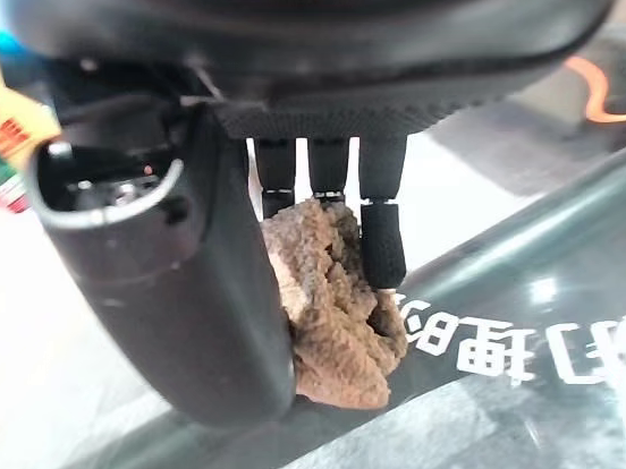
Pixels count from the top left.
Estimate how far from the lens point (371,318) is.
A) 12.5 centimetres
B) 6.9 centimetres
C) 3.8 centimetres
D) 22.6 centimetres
A) 12.5 centimetres
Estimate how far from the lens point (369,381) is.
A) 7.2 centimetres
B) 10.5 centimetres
B) 10.5 centimetres
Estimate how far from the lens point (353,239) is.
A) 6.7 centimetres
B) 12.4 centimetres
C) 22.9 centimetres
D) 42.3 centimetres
B) 12.4 centimetres
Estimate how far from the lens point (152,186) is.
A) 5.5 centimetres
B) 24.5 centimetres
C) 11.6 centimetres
A) 5.5 centimetres
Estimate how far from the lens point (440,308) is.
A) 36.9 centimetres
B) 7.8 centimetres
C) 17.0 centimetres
C) 17.0 centimetres
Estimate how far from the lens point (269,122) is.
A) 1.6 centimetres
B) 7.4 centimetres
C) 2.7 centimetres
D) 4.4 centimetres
B) 7.4 centimetres
